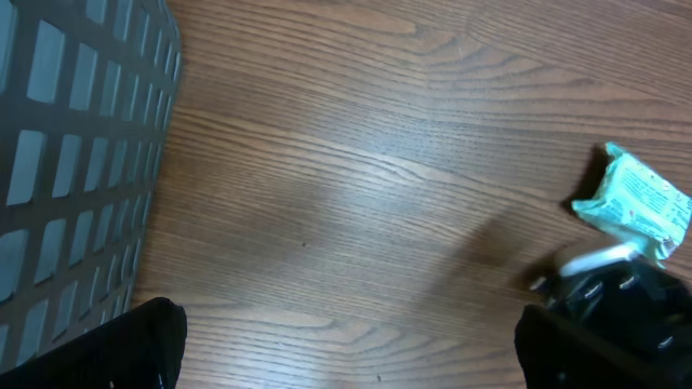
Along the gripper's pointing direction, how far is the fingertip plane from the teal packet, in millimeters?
222 mm
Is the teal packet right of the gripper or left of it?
Right
